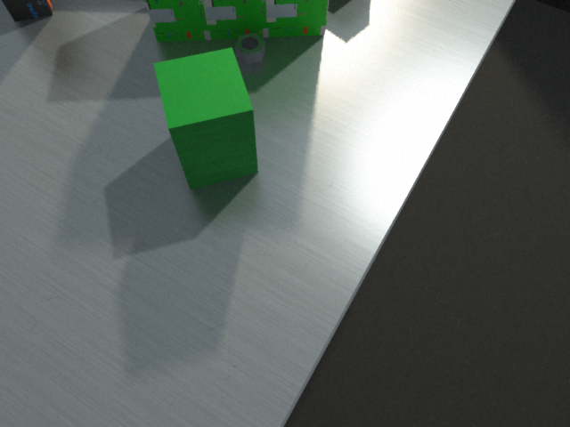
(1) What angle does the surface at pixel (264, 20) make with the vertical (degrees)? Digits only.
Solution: 0
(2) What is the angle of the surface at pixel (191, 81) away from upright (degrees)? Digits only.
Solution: 90
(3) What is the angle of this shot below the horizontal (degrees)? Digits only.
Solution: 63
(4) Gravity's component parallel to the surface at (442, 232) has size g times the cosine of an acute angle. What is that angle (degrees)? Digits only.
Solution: 90
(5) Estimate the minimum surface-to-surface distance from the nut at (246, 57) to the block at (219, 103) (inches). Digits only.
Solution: 2.5
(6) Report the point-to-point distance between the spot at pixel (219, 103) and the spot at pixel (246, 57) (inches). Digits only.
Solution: 5.5
